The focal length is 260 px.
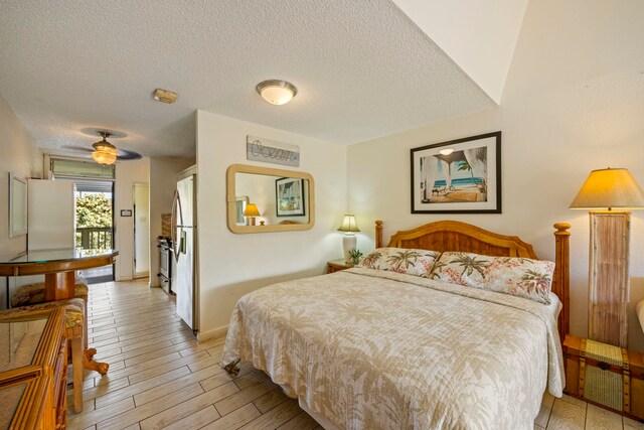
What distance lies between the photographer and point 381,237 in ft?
11.6

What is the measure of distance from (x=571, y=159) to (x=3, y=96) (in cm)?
482

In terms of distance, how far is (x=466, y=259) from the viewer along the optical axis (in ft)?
7.73

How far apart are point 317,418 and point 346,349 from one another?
1.71 ft

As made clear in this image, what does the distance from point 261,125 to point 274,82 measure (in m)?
1.06

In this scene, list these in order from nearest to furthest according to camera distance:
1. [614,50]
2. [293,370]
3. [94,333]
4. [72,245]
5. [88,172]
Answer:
[293,370] < [614,50] < [94,333] < [72,245] < [88,172]

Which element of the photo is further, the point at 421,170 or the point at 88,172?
the point at 88,172

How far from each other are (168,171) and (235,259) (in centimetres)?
299

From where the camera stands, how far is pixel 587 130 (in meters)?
2.09

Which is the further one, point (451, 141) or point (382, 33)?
point (451, 141)

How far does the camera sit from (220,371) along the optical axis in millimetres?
2160

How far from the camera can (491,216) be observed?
2.62 m

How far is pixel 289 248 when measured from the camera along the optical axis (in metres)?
3.36

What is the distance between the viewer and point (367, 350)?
47.9 inches

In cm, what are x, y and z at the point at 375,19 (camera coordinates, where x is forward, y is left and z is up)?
(143, -29, 106)

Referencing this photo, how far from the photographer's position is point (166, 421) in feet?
5.35

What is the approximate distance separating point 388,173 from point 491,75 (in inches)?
58.9

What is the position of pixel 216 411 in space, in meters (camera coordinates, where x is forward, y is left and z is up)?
(1.72, 0.69, -1.28)

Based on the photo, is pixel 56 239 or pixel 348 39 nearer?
pixel 348 39

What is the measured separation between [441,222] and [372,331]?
192 centimetres

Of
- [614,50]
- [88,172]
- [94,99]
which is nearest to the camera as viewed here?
[614,50]

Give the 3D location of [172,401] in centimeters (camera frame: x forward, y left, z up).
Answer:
(181, 103, -128)

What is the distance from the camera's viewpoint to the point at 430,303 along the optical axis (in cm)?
181
